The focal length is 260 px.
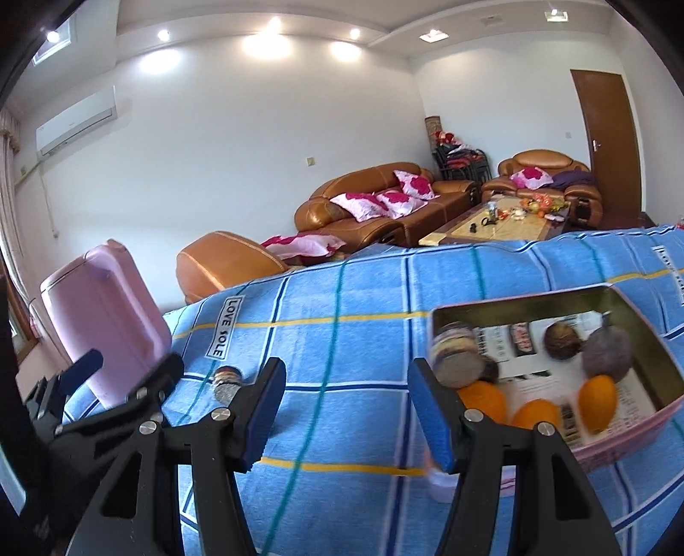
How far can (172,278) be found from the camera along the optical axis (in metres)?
1.81

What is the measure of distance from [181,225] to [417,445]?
223.4 cm

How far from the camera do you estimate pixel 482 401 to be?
133 millimetres

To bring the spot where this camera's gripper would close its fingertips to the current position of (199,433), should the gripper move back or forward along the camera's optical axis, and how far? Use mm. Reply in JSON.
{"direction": "back", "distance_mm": 65}

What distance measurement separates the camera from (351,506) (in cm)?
12.5

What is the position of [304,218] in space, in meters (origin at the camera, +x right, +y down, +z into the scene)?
(-0.370, -0.697, 2.314)

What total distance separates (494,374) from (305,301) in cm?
21.5

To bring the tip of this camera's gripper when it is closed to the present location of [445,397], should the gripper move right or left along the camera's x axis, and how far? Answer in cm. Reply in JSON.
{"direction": "right", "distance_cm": 3.5}

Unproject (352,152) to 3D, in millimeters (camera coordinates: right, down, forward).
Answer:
(85, -1639, 2707)

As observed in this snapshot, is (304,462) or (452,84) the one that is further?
(452,84)

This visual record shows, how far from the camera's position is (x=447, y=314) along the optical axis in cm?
21.6

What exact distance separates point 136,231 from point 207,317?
1.95m

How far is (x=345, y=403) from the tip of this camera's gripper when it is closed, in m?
0.09

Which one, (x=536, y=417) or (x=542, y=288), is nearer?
(x=536, y=417)

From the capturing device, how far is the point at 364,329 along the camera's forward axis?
262 millimetres

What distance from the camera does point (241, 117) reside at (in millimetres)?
1870

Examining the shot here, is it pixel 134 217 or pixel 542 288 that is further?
pixel 134 217

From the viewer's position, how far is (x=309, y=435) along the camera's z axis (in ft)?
0.61

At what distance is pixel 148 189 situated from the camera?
5.015 ft

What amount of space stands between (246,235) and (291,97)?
5.078ft

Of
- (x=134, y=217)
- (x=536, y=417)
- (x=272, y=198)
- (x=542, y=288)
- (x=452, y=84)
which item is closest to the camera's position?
(x=536, y=417)

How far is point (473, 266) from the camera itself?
0.831 ft

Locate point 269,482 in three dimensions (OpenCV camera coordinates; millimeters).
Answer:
(-56, 138, 152)

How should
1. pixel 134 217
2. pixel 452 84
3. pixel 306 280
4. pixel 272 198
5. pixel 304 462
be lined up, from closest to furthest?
pixel 304 462 → pixel 306 280 → pixel 134 217 → pixel 272 198 → pixel 452 84

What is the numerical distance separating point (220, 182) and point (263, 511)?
2.33 meters

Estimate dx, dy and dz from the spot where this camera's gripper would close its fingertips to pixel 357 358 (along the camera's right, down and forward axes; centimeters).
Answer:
(1.0, 2.4, 11.4)

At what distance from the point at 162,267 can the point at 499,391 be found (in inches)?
88.97
